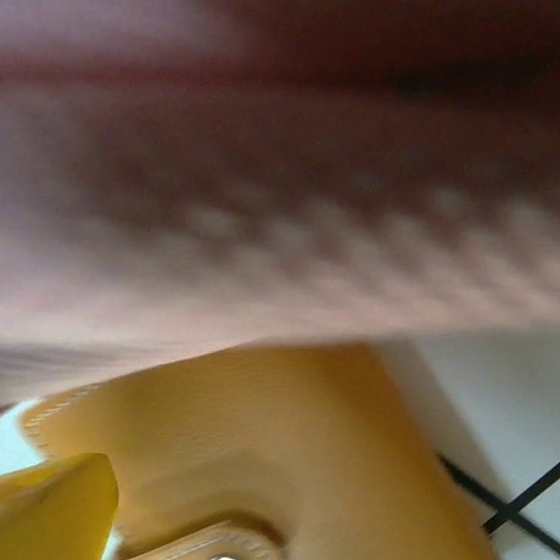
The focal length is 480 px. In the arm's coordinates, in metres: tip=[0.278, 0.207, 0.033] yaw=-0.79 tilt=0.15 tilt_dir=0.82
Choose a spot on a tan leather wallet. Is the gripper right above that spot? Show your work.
Tan leather wallet: at (247, 453)
Going straight down, the gripper lands at: (345, 444)
Offset right in the picture ≈ -0.021 m
Offset up in the picture ≈ -0.001 m
Picture right, in the arm's axes = (cos(yaw), sin(yaw)) = (cos(-0.79), sin(-0.79)) = (0.704, -0.710)
Picture up, in the arm's axes = (-sin(yaw), cos(yaw)) = (0.710, 0.704)
Move = offset right × picture right + offset up × picture up = -0.021 × (0.704, -0.710) + (-0.001) × (0.710, 0.704) = (-0.015, 0.014) m
Target = tip + move = (0.278, 0.207) + (-0.015, 0.014) = (0.263, 0.221) m
Length of the move = √((-0.015)² + 0.014²) = 0.021 m
Lined up (within 0.02 m)? 0.021 ≥ 0.02, so no
